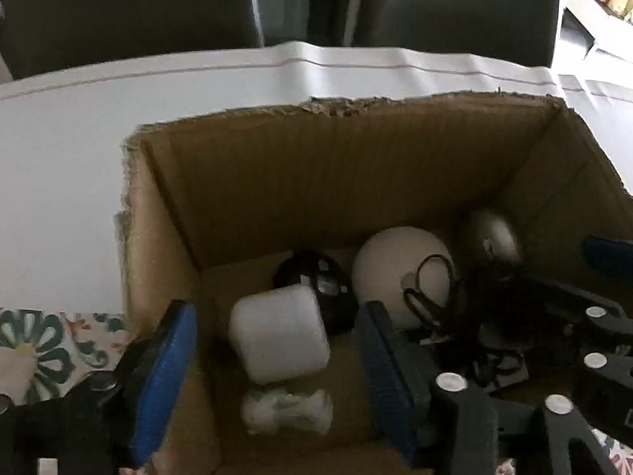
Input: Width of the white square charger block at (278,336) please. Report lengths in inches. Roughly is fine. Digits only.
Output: 2
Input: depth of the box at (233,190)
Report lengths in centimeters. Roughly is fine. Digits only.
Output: 19
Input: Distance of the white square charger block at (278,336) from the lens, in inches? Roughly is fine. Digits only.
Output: 7
